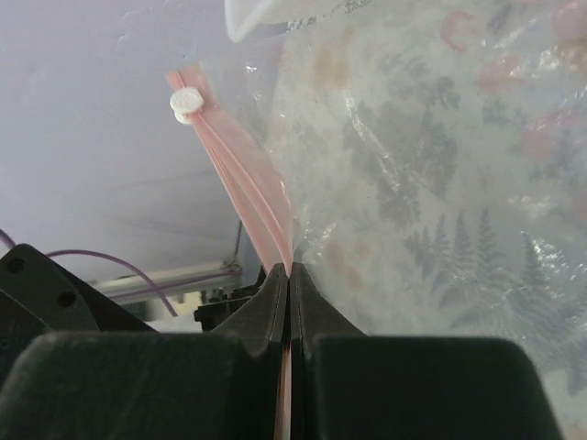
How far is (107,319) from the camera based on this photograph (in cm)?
17.9

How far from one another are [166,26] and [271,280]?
1.573 ft

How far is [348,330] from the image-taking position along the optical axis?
0.262ft

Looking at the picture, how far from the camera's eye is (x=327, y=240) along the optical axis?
0.439 meters

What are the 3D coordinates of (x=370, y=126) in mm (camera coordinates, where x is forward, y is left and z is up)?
(346, -73, 94)

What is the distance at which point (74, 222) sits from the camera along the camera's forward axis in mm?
630

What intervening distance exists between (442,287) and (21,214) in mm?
646

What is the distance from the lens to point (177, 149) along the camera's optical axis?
1.976 ft

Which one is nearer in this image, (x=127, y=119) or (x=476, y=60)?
(x=476, y=60)

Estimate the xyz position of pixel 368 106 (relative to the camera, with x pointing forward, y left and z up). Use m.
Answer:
(0.347, -0.072, 0.113)

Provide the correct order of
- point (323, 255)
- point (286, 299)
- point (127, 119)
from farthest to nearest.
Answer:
point (127, 119) → point (323, 255) → point (286, 299)

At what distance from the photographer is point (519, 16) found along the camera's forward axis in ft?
0.695

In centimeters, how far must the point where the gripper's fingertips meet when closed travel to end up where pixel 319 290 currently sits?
33.1

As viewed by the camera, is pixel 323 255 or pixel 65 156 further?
pixel 65 156

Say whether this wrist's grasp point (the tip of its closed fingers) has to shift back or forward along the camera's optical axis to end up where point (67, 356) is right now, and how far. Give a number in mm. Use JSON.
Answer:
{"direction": "back", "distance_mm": 117}

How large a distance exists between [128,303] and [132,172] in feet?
0.993

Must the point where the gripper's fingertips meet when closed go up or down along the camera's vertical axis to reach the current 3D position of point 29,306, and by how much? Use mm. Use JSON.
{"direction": "down", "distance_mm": 18}

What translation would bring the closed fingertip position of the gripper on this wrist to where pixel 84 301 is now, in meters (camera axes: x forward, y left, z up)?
(0.019, 0.097, -0.017)

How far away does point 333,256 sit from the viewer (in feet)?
1.414

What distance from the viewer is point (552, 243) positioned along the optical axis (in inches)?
8.15

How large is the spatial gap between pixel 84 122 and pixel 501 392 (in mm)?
609

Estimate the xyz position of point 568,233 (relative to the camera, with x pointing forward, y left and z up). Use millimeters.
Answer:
(199, -153, -5)

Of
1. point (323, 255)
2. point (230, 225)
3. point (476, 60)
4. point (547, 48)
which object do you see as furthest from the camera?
point (230, 225)

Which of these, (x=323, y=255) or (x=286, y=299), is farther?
(x=323, y=255)

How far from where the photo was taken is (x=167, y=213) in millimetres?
686

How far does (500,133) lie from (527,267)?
86mm

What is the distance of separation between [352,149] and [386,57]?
0.094 m
